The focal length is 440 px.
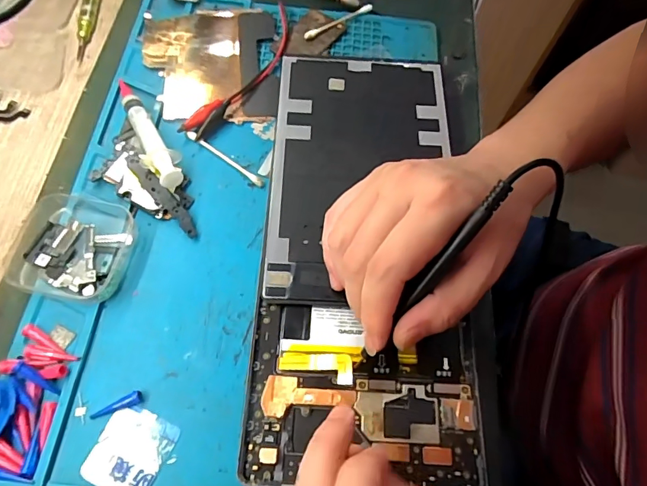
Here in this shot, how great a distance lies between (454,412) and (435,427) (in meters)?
0.01

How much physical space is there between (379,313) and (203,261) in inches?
4.93

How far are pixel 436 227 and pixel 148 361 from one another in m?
0.17

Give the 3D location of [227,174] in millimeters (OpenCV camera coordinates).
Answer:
(-66, -47, 305)

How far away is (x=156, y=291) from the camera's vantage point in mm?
268

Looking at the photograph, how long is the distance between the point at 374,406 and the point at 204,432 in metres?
0.09

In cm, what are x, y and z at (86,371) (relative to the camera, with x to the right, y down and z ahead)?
(-13.2, 7.1, 24.1)

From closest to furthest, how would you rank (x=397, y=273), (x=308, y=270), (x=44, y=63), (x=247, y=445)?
(x=397, y=273), (x=247, y=445), (x=308, y=270), (x=44, y=63)

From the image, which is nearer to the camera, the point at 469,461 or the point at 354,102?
the point at 469,461

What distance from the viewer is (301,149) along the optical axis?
30.7 cm

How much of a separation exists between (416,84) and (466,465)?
261 millimetres

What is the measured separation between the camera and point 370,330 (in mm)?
216

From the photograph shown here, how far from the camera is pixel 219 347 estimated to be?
25.5 cm

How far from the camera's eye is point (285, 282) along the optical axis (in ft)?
0.86

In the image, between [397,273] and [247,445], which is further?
[247,445]

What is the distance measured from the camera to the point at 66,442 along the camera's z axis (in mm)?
227

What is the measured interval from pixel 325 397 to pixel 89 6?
35.6 cm

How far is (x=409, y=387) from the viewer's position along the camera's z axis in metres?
0.24

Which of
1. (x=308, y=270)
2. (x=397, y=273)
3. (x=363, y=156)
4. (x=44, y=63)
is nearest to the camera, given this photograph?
(x=397, y=273)

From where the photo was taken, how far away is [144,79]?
33.4 cm

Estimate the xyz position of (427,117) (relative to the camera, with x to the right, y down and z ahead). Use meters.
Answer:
(0.076, -0.091, 0.324)

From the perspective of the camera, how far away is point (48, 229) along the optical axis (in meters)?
0.27

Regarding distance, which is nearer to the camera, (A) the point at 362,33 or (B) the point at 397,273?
(B) the point at 397,273
